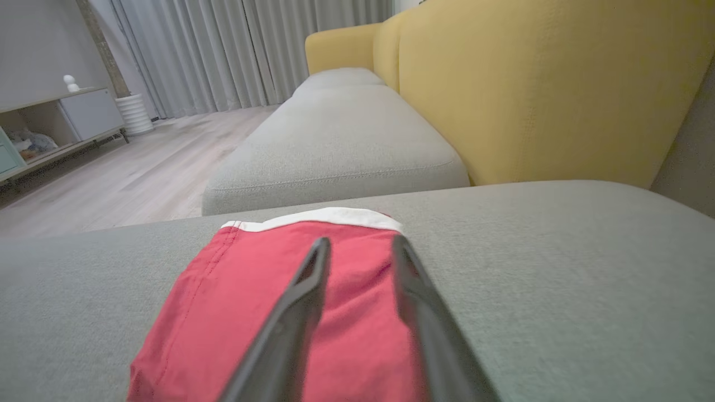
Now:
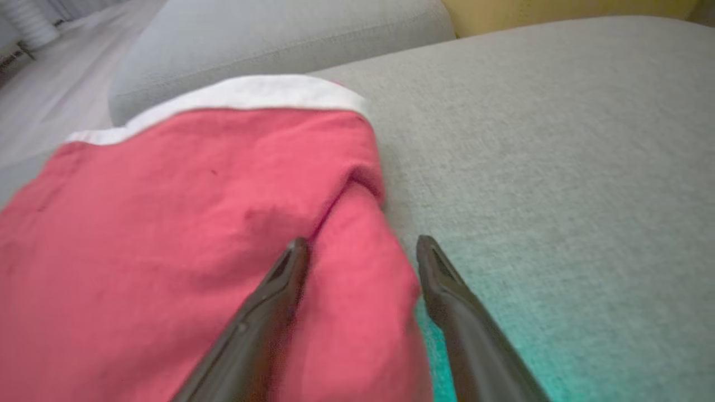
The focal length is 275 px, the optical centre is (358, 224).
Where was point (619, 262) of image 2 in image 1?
[549, 337]
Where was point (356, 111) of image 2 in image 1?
[397, 231]
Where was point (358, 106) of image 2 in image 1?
[399, 228]
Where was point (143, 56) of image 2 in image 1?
[240, 166]
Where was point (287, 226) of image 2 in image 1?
[357, 289]
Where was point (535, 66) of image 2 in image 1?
[515, 214]
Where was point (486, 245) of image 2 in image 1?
[470, 318]
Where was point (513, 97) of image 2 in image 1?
[496, 233]
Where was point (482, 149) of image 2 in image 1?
[473, 263]
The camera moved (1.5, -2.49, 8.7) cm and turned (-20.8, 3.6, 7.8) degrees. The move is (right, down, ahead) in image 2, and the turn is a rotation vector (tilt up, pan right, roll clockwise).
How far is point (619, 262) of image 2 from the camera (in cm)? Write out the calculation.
Match in image 1: (549, 337)
Lens distortion: too large to triangulate
Estimated depth ≈ 9.8 cm
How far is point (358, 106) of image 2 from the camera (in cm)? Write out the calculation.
Match in image 1: (399, 228)
Lens distortion: small
Without the rotation = (399, 228) rotated by (20.8, -3.6, -7.8) degrees = (377, 120)
Disparity in x = 377 - 358 = 19 px
Pixels from centre = 377 - 358 = 19 px
Depth = (focal length * move right - pixels from centre * move ahead) / disparity = (275 * 1.5 - 19 * 8.7) / 19 = (412.5 - 165.3) / 19 = 247.2 / 19 = 13.0 cm
